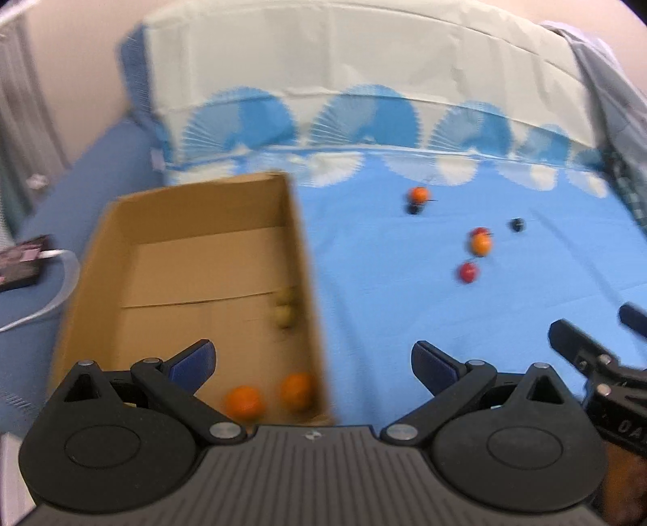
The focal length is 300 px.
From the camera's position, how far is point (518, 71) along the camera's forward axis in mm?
532

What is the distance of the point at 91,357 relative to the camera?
279mm

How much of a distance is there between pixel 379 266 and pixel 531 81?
721mm

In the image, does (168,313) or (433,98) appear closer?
(168,313)

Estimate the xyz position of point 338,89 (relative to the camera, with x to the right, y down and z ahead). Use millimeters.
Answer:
(49, -399, 576)

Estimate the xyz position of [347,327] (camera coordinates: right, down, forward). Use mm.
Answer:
(43, 76, 401)

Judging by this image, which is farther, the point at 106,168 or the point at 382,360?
the point at 106,168

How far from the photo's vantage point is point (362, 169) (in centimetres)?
62.3

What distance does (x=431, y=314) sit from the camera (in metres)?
0.408

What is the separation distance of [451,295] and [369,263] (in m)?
0.139

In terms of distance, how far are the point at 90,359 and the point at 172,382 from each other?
12.22 inches

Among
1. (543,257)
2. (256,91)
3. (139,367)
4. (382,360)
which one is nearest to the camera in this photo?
(139,367)

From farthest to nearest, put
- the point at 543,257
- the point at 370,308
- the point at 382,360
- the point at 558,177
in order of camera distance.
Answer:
the point at 558,177 > the point at 543,257 > the point at 370,308 > the point at 382,360

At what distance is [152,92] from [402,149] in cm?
61.1

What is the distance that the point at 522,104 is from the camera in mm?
589

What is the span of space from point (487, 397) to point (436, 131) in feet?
2.413

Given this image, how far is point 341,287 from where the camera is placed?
1.454ft

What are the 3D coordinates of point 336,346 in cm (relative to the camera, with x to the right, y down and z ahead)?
(2.7, 9.8, 38.3)

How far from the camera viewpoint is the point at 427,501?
3.8 cm

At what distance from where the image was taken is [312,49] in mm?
516

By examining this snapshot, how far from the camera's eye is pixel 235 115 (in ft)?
1.924

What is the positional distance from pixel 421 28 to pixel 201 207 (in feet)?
2.021

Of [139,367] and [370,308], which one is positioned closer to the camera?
[139,367]
